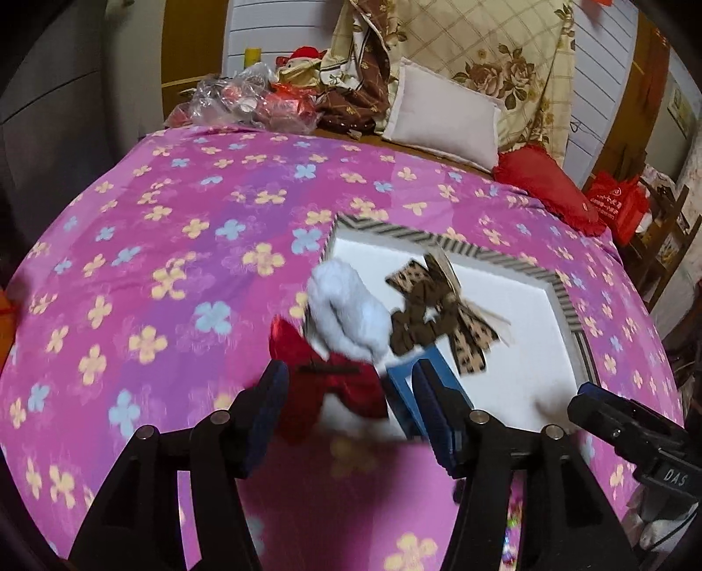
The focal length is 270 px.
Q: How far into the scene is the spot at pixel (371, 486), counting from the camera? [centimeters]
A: 15.9
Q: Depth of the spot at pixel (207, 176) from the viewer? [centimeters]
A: 38.3
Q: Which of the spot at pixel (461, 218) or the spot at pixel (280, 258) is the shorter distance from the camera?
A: spot at pixel (280, 258)
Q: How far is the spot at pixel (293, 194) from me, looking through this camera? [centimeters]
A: 37.8
